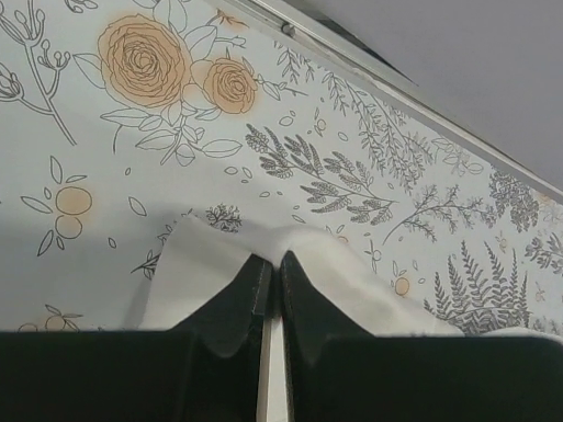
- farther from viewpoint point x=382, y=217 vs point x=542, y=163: point x=542, y=163
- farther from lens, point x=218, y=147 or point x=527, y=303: point x=527, y=303
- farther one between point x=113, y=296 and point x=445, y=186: point x=445, y=186
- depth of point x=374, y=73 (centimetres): 26.4
